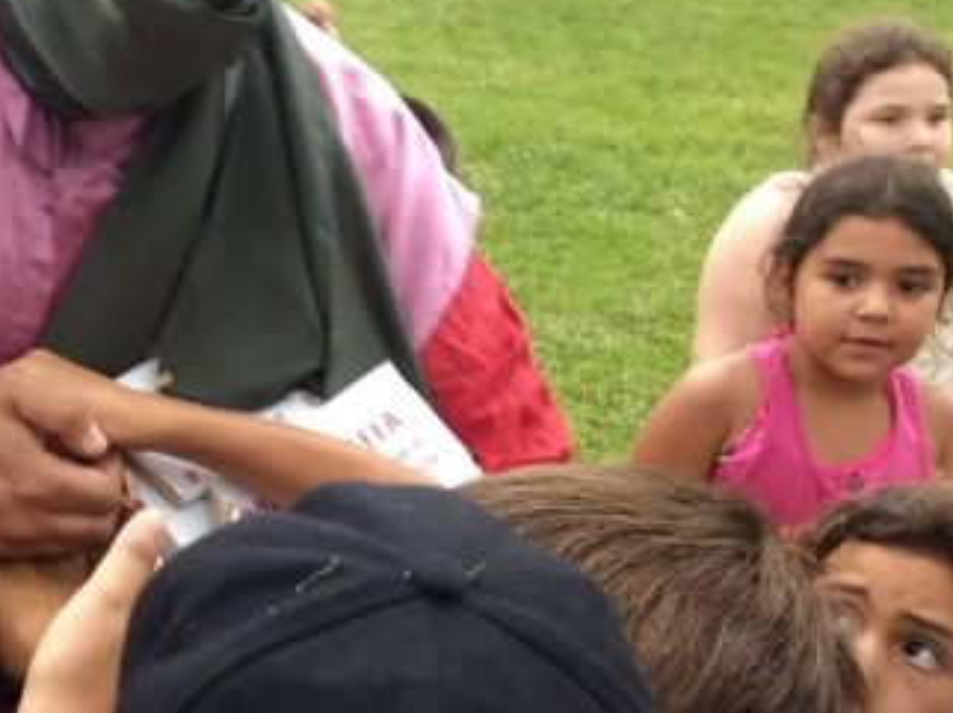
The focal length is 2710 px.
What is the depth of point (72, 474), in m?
1.408
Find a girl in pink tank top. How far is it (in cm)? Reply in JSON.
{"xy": [833, 356], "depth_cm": 226.9}
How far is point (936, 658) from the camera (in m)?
1.721
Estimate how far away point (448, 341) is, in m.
1.549
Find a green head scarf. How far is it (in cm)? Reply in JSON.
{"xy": [140, 39], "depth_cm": 139.2}
